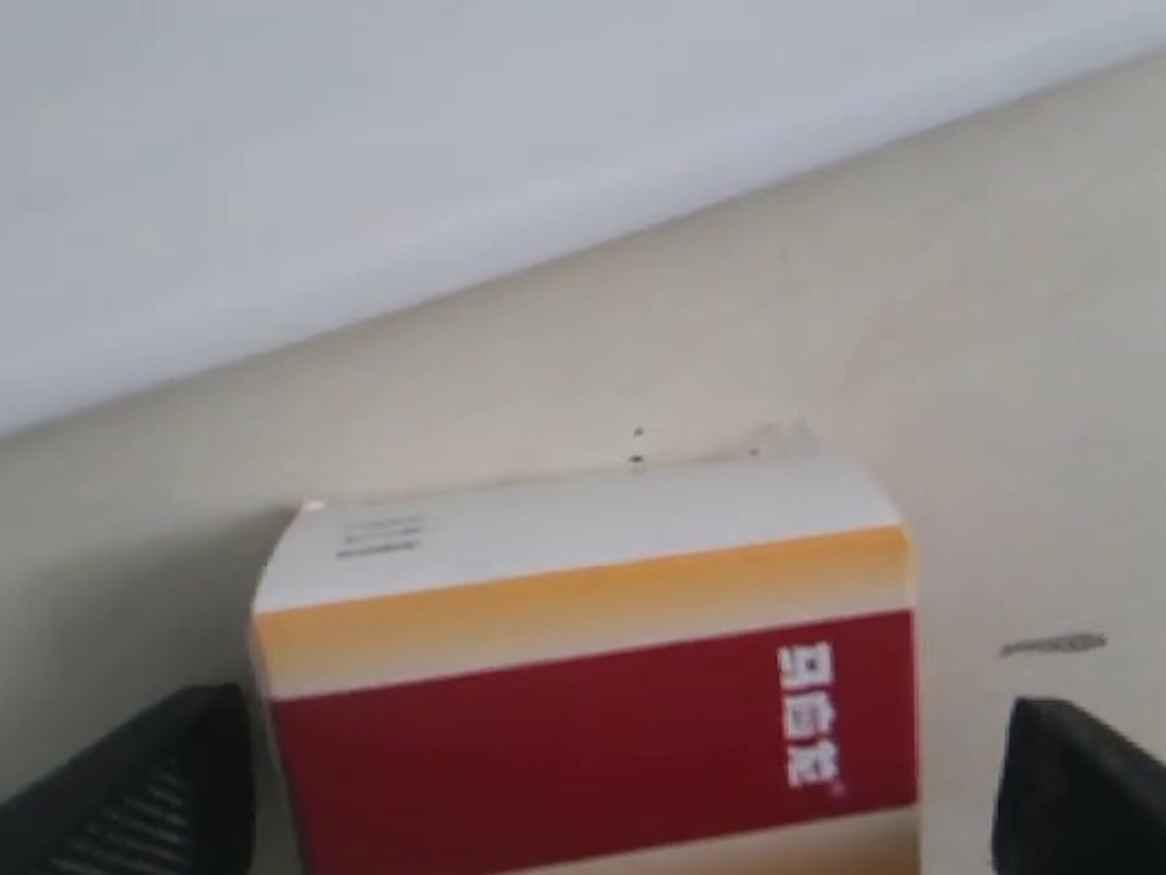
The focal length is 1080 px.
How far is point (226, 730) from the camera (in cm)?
10.5
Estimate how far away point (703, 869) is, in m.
0.103
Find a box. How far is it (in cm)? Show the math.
Location: (592, 719)
Edge pixels: (285, 773), (914, 757)
Size in pixels = √((914 − 285)² + (773 − 757)²) = 629 px
Physical size ≈ 5.7 cm
Distance from the camera = focal length × physical size / size in pixels = 1080 × 5.7 / 629 = 9.8 cm
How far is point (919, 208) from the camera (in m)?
0.120
